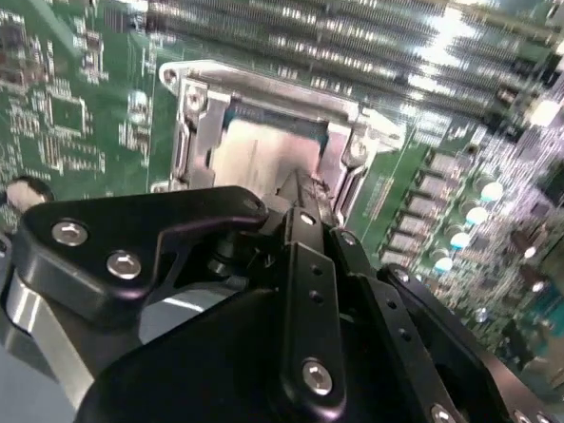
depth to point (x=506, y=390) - 8.5cm
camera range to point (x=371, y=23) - 13.4cm
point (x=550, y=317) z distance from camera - 19.0cm
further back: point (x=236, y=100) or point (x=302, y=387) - point (x=236, y=100)
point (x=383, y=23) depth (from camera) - 13.4cm
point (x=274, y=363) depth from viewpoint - 6.5cm
